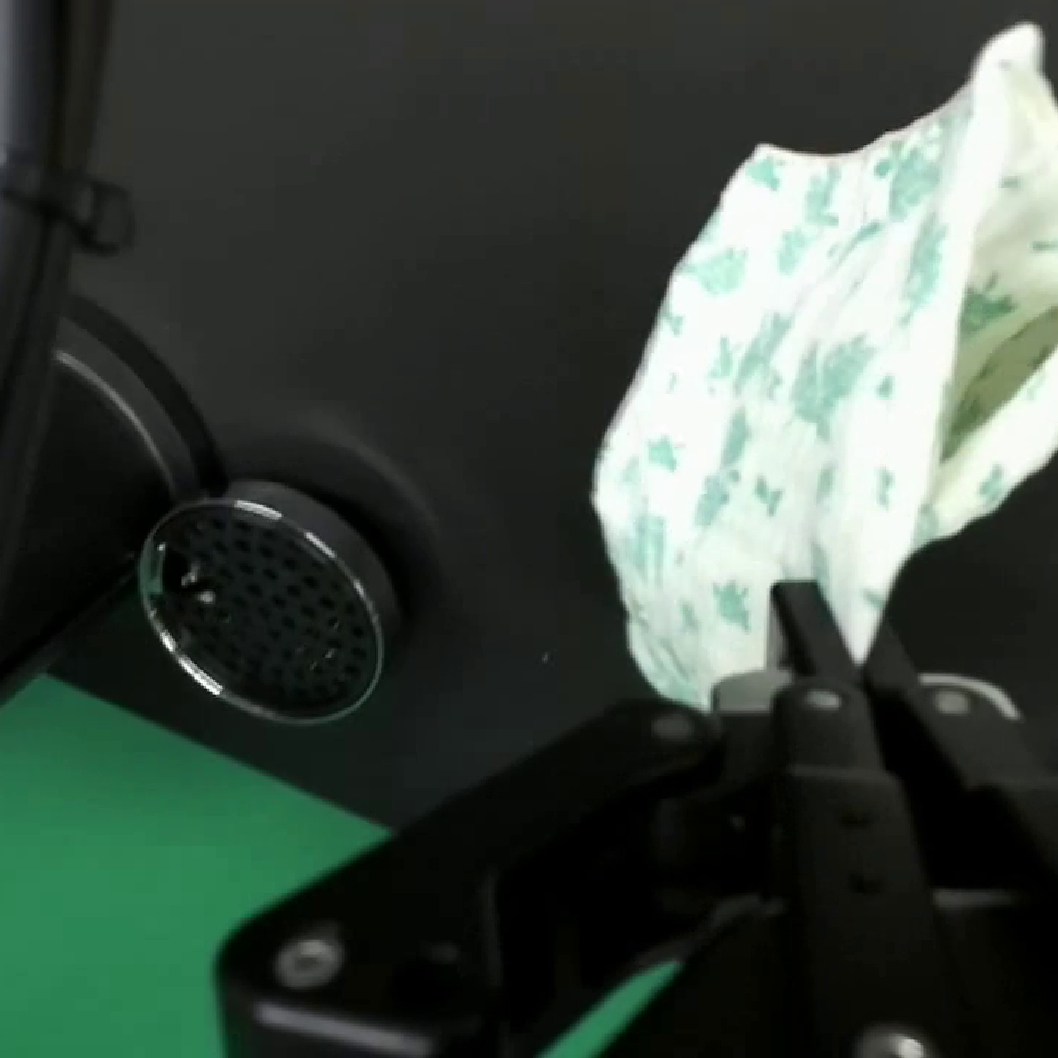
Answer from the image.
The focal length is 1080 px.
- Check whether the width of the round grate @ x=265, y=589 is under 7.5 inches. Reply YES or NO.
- YES.
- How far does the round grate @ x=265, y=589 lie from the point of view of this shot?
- Close to 0.360 meters.
